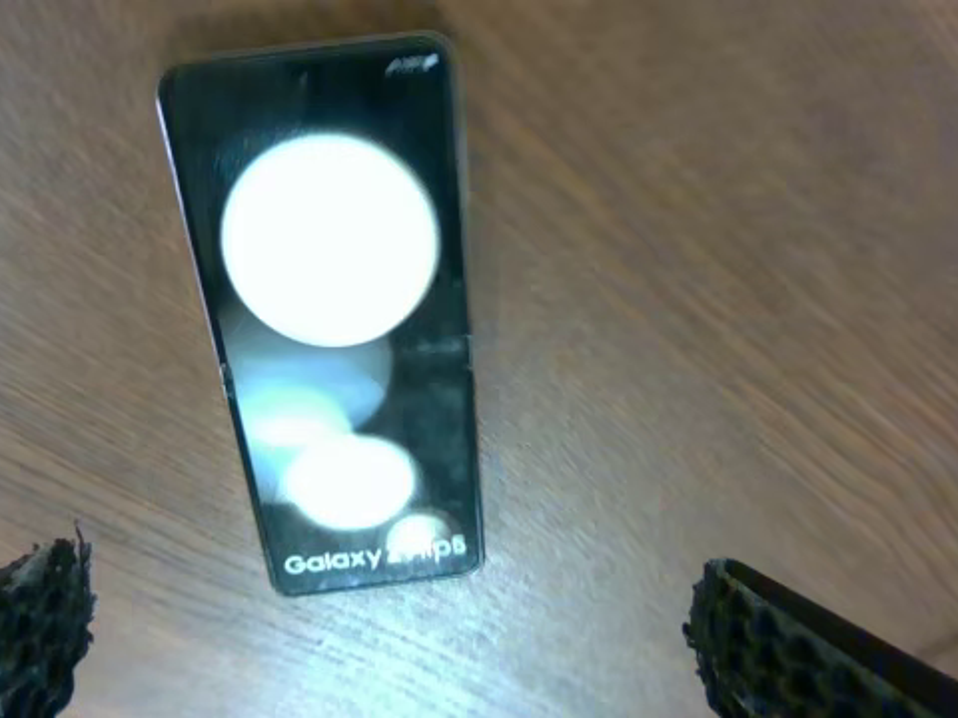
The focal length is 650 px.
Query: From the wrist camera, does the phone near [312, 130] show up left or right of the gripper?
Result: left
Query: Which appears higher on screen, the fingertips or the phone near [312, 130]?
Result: the phone near [312, 130]
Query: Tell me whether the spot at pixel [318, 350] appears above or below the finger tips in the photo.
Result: above
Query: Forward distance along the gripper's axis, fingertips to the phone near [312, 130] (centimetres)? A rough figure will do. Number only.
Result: 10
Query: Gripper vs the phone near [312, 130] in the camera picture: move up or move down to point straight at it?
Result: up
